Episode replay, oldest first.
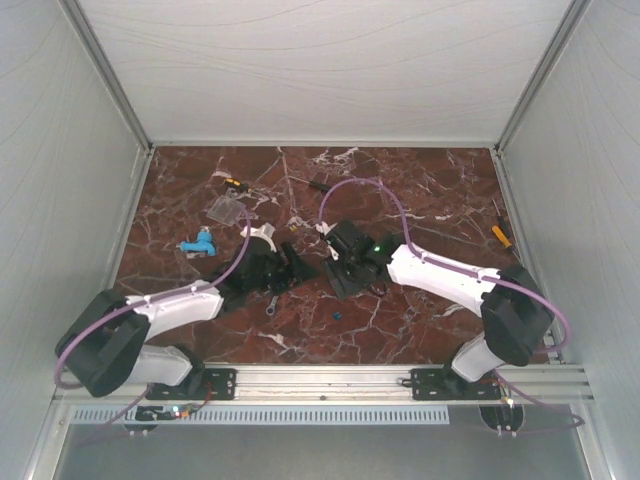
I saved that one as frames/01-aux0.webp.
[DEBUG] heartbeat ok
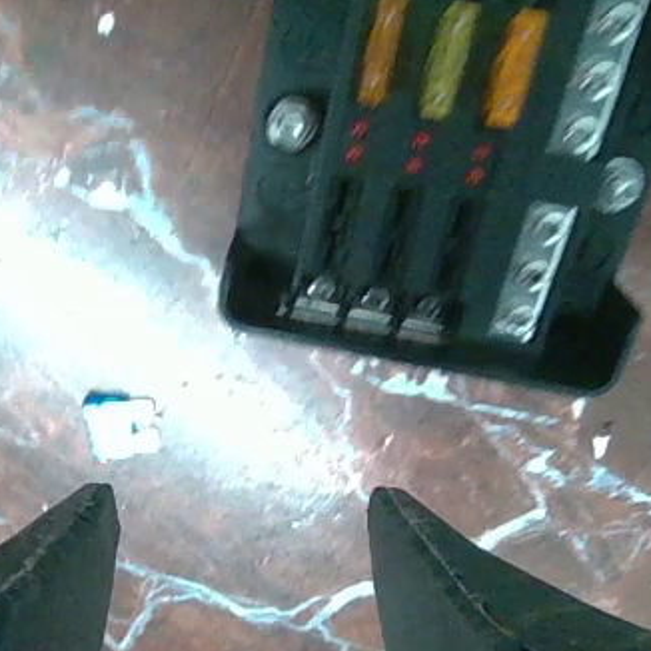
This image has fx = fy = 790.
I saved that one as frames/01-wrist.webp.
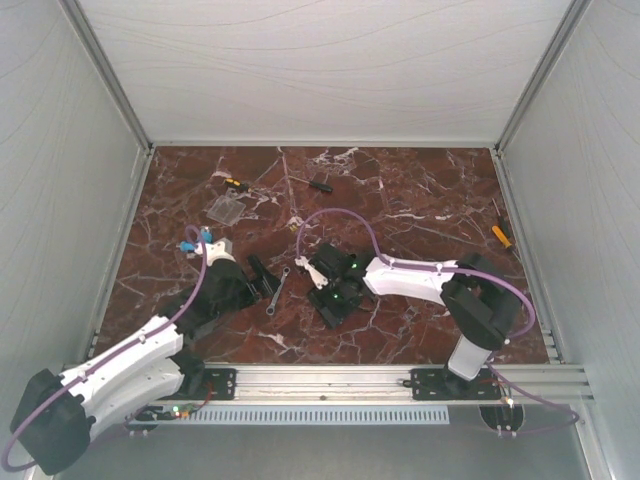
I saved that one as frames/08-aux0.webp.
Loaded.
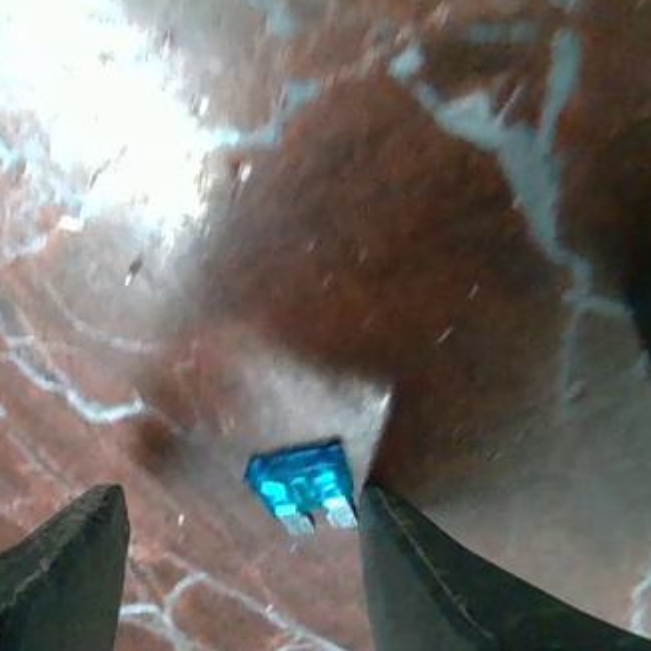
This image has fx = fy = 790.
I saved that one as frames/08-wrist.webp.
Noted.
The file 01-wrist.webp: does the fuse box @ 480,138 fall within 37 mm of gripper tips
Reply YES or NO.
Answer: NO
